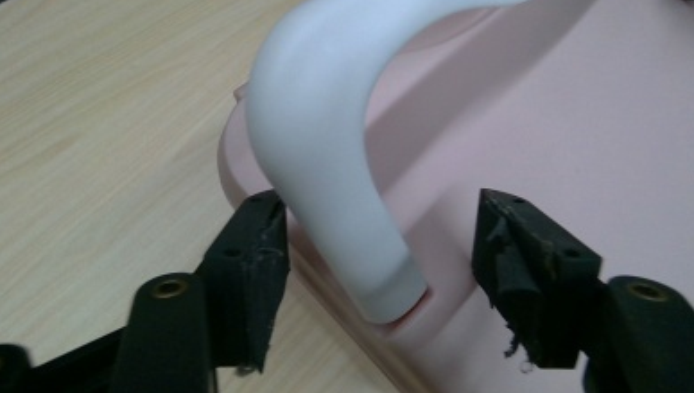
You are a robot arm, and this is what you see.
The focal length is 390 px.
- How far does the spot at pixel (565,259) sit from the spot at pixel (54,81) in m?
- As the crow flies, the spot at pixel (54,81) to the spot at pixel (565,259) is 0.321m.
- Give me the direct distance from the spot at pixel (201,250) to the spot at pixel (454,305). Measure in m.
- A straight line from the spot at pixel (201,250) to the spot at pixel (454,305) would be 0.189m long.
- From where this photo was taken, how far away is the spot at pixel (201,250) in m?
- The photo places the spot at pixel (201,250) at a depth of 0.247m.
